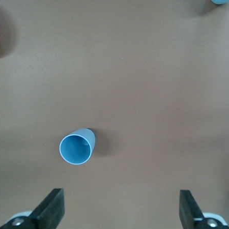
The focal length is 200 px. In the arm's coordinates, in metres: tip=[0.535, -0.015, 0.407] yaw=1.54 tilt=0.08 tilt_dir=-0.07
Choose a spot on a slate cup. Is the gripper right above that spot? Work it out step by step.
Slate cup: at (77, 146)
Going straight down, the gripper lands at: (131, 116)
Gap right in the picture ≈ -0.153 m
Gap up in the picture ≈ -0.079 m
Picture right, in the arm's axes = (cos(yaw), sin(yaw)) = (cos(1.54), sin(1.54)) = (0.031, 1.000)
Picture up, in the arm's axes = (-sin(yaw), cos(yaw)) = (-1.000, 0.031)
Move = gap right * picture right + gap up * picture up = -0.153 * (0.031, 1.000) + (-0.079) * (-1.000, 0.031) = (0.074, -0.155) m
Goal = tip + move = (0.535, -0.015) + (0.074, -0.155) = (0.609, -0.170) m
Length of the move = sqrt(0.074^2 + (-0.155)^2) = 0.172 m
Lined up (within 0.02 m)? 0.172 >= 0.02, so no
